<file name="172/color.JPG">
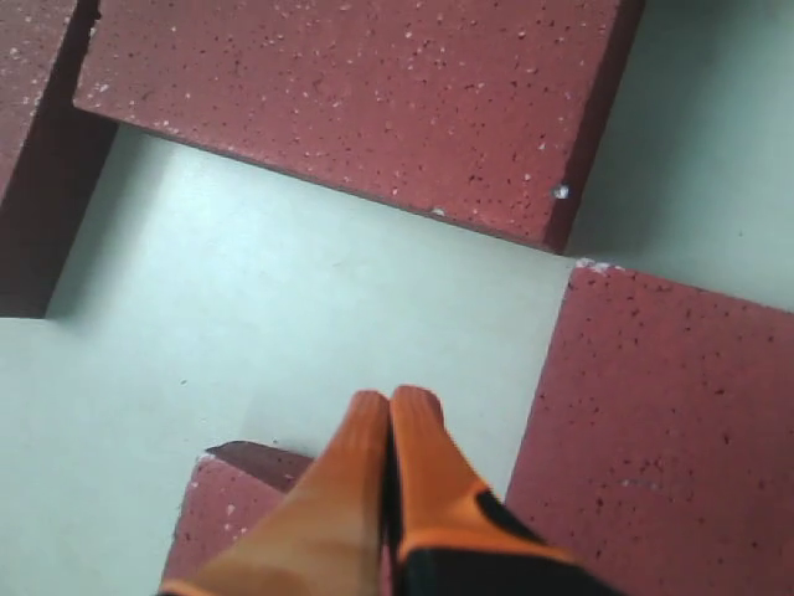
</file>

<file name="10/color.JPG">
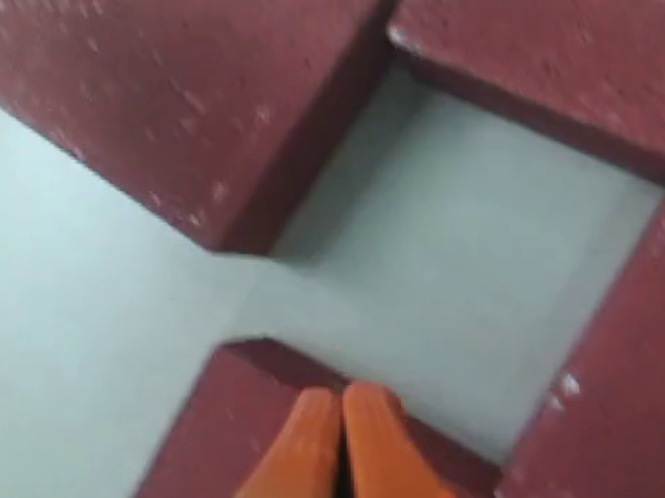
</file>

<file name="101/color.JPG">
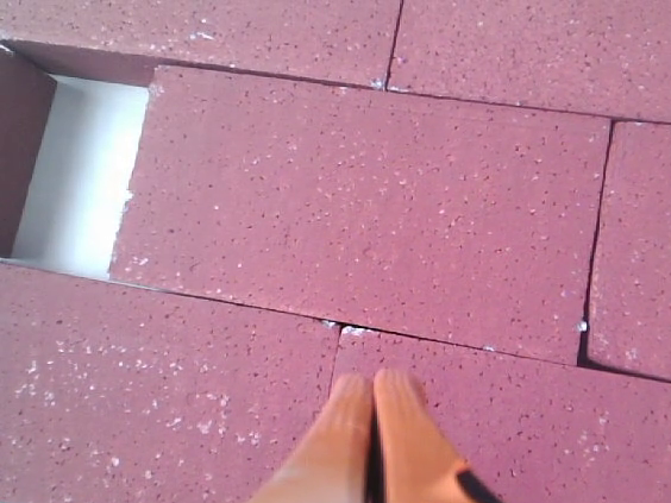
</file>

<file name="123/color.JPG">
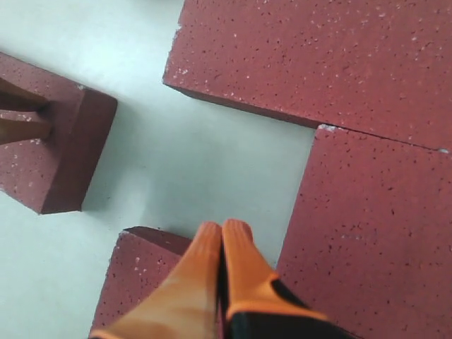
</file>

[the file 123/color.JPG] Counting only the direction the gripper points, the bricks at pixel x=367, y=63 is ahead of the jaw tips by 124 mm.
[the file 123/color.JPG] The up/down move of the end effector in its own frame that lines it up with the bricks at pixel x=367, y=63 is 49 mm up.
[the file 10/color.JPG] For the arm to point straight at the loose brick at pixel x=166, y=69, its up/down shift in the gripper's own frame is 46 mm up.
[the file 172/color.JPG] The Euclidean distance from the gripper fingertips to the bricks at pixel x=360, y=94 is 158 mm.
